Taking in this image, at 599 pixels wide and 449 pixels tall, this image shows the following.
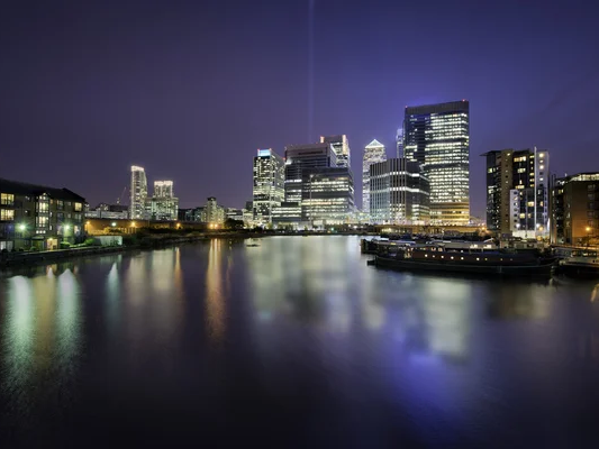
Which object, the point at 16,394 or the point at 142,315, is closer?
the point at 16,394

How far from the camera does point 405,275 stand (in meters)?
30.7

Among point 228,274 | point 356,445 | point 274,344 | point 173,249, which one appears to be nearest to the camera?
point 356,445

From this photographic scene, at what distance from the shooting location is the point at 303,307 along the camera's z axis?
1887cm

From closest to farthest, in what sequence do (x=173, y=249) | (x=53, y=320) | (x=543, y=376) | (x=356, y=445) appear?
(x=356, y=445) < (x=543, y=376) < (x=53, y=320) < (x=173, y=249)

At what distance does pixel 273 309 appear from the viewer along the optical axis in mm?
18289

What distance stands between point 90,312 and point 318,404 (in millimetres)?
14125

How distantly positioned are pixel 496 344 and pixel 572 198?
54.0 metres

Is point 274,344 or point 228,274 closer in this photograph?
point 274,344

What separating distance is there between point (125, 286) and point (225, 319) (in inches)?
462

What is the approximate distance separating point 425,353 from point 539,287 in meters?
18.2

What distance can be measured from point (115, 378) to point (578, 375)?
14.2m

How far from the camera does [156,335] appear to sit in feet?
45.1

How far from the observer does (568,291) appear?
2335cm

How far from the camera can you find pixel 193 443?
678cm

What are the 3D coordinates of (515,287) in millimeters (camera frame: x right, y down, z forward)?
(16093, 4762, 24422)

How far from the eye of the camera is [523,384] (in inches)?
379

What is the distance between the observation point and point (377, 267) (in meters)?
36.5

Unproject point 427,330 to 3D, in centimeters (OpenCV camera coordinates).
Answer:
(571, 475, 1463)

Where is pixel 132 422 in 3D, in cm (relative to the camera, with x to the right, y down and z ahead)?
(-376, 447, 743)

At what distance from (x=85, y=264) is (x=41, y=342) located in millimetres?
25543

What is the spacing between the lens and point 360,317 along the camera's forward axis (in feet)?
55.5

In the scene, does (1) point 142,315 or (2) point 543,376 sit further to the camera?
(1) point 142,315
